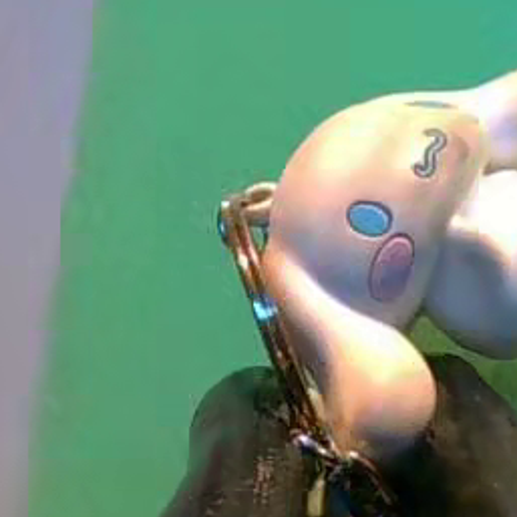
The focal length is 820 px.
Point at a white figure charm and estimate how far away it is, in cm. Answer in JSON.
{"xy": [409, 212], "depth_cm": 8.6}
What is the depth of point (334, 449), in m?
0.08
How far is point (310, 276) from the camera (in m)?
0.09
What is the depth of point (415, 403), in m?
0.08
